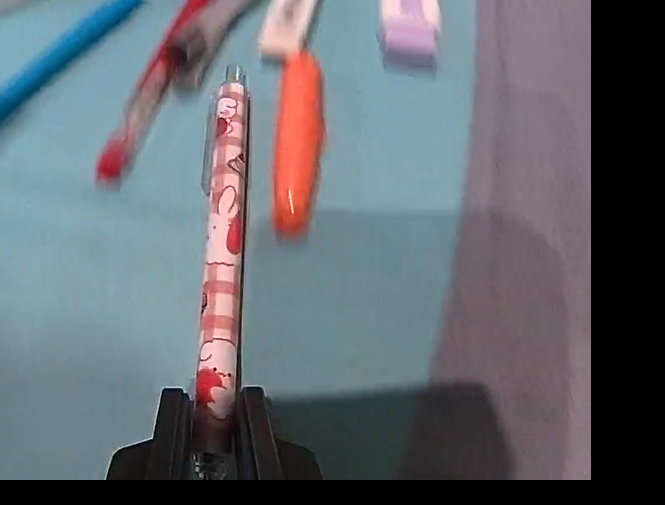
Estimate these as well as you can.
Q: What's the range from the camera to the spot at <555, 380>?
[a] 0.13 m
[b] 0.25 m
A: [a]
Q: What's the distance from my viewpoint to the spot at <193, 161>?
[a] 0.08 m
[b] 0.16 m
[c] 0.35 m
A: [b]
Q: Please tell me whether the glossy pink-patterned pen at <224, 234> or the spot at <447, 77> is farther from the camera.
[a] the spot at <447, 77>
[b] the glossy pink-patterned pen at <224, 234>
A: [a]
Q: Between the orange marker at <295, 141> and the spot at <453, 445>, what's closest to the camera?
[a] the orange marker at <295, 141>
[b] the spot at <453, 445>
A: [b]
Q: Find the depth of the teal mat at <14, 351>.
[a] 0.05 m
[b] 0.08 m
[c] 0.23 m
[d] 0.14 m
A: [d]
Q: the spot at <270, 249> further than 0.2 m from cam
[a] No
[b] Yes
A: [a]
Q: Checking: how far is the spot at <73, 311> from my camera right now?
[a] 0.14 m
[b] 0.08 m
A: [a]
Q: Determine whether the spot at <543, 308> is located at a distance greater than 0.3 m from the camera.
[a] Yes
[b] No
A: [b]
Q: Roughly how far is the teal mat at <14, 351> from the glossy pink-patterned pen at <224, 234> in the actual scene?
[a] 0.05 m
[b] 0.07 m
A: [b]
